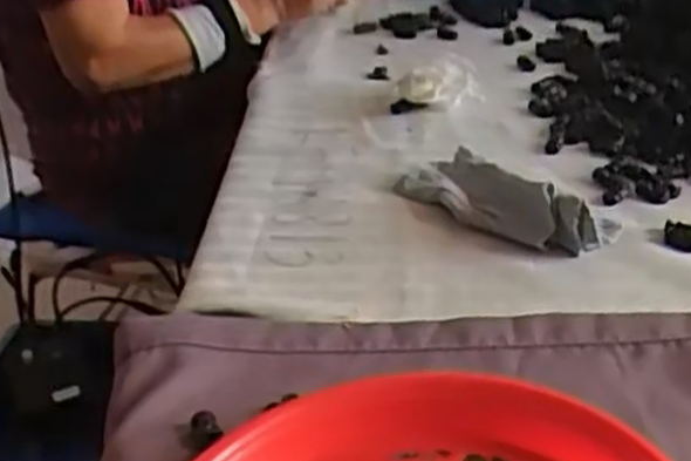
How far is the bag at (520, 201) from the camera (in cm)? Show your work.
Opposite edges: (415, 168), (605, 244)
Actual size ~ 15.6 cm
Size in pixels = sqrt((605 - 415)**2 + (244 - 168)**2) = 205 px
Focal length ~ 910 px
Depth = focal length * actual size / size in pixels = 910 * 15.6 / 205 = 69.2 cm
